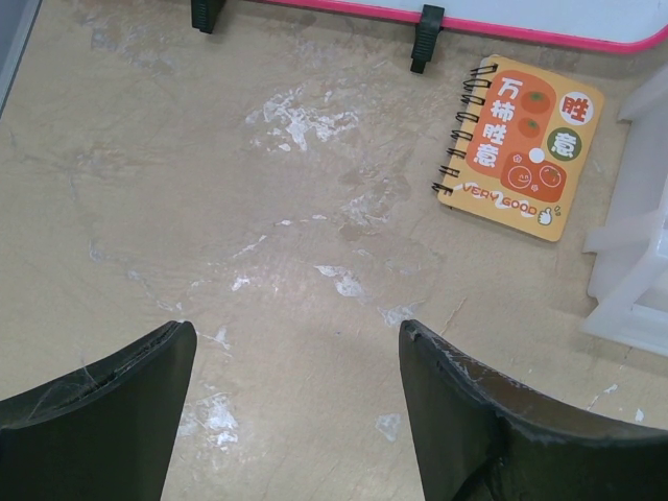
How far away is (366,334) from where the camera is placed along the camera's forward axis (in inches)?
11.51

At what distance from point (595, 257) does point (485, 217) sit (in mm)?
75

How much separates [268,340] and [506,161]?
0.191m

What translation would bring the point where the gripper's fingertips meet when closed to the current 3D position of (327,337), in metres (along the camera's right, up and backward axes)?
(0.008, -0.031, -0.147)

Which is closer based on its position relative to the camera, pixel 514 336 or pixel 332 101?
pixel 514 336

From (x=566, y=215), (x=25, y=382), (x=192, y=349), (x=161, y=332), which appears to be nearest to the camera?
(x=161, y=332)

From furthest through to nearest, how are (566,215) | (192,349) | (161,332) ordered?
1. (566,215)
2. (192,349)
3. (161,332)

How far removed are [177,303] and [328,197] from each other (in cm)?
12.6

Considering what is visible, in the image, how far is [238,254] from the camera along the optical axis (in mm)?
304

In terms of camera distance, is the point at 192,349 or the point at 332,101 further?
the point at 332,101

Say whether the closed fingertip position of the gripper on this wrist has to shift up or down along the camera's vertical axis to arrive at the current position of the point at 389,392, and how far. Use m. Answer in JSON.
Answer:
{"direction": "down", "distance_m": 0.065}

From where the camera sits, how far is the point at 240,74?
0.319 metres

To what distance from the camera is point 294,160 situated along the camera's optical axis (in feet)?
1.014

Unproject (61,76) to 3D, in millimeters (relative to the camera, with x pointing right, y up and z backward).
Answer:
(-206, 131, -329)

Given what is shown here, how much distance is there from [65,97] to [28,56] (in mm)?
47

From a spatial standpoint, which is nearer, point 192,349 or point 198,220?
point 192,349

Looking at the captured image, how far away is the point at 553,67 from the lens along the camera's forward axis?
0.302 metres

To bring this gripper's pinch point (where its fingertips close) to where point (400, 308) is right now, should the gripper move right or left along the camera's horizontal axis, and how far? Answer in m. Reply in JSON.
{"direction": "right", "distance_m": 0.056}

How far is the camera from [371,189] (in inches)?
11.92

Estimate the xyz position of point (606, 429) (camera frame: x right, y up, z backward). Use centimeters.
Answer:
(3.8, -2.5, -6.3)

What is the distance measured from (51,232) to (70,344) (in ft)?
0.272

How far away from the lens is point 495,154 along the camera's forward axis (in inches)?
11.26

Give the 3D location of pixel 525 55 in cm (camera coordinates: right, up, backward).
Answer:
(12.8, 13.0, -30.3)

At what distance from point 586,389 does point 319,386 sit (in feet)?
0.542

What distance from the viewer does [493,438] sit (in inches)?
2.85

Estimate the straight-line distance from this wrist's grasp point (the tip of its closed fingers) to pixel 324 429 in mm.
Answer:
166

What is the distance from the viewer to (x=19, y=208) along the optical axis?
32.0cm
